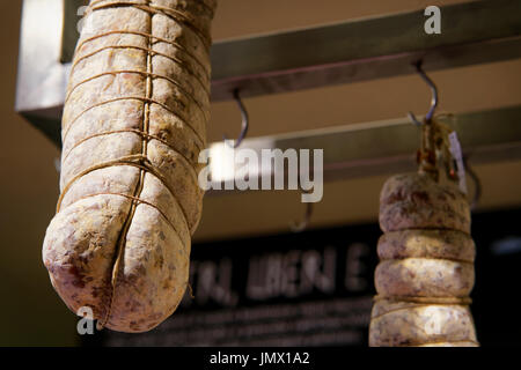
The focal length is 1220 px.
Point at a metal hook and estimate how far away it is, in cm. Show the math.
Position in the image: (433, 96)
Edge pixels: (420, 60), (427, 124)
Size in pixels = √((427 − 420)² + (124 − 60)²) = 64 px
Real size ≈ 6.5 cm
Distance from the camera = focal length × real size ÷ size in pixels = 1220 × 6.5 ÷ 64 = 123.9 cm
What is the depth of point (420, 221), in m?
1.156
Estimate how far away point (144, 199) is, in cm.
84.6
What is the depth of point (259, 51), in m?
1.170
